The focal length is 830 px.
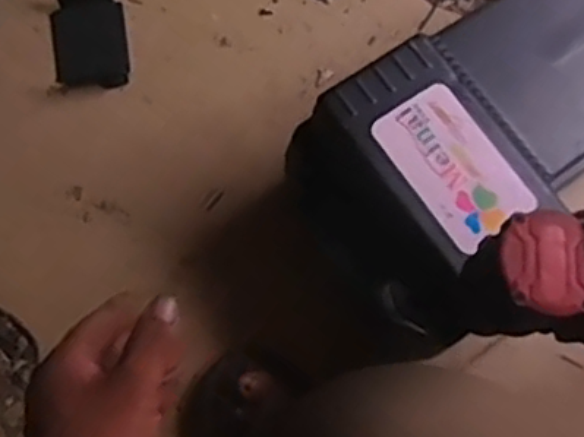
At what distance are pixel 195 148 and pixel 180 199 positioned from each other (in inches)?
2.03

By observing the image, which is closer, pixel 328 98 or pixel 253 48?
pixel 328 98

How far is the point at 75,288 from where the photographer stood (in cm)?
77.0

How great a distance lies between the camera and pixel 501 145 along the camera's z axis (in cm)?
62.8

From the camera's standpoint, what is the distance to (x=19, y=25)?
2.723 feet

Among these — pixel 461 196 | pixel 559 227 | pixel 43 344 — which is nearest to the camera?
pixel 559 227

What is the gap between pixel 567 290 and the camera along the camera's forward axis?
16.82 inches

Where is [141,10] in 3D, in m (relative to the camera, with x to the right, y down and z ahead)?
(-0.151, -0.208, 0.826)

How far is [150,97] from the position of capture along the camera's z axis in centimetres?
80.6

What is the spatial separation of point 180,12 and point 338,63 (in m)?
0.17

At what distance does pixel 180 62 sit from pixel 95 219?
0.17 m

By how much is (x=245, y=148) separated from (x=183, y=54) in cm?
11.5

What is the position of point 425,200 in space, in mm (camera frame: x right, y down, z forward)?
(98, -13, 610)

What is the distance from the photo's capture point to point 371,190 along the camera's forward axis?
0.61 metres

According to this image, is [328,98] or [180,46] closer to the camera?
[328,98]

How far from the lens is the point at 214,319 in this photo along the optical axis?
30.38 inches

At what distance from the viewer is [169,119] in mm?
800

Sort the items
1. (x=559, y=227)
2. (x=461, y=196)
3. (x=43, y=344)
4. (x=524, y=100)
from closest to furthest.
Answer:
(x=559, y=227) → (x=461, y=196) → (x=524, y=100) → (x=43, y=344)

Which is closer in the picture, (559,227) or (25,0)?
(559,227)

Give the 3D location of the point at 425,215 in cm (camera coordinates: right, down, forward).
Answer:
(9.8, -0.2, 60.7)

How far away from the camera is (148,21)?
82.4 centimetres

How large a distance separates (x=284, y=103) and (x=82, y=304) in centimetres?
26.8

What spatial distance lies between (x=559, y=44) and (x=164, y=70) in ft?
1.22
